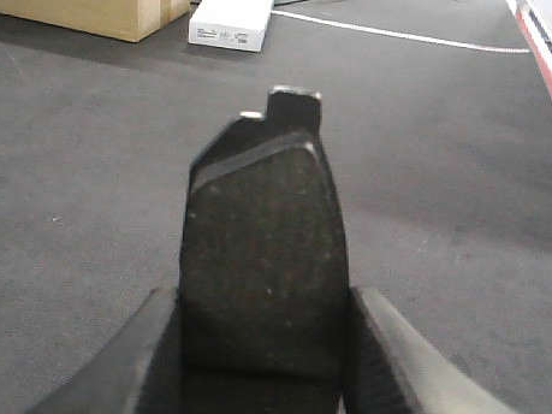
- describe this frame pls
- A dark, roughly oblong object with a notched top fills the middle of the view, above a dark grey floor with boxes and a pale cable or cord near the top.
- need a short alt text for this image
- Wrist camera view of a dark object over a grey floor, with boxes in the background.
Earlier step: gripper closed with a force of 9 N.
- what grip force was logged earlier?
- The gripper closed with 9 N.
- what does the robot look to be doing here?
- It seems to be holding a dark object up in front of the camera, over a grey floor.
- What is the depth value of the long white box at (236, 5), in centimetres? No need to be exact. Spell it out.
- One hundred seventeen centimetres
